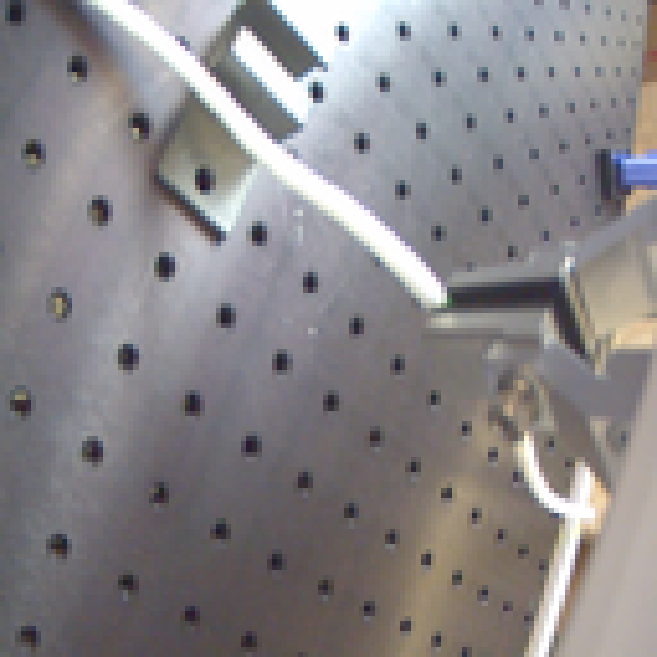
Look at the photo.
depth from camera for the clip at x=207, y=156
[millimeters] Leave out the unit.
169
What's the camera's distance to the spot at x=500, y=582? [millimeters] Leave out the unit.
272
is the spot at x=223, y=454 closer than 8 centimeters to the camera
no
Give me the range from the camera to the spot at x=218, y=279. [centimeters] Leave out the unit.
17.6
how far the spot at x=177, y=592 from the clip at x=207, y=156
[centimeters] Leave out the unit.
11.0
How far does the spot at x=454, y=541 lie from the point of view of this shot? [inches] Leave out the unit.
9.8
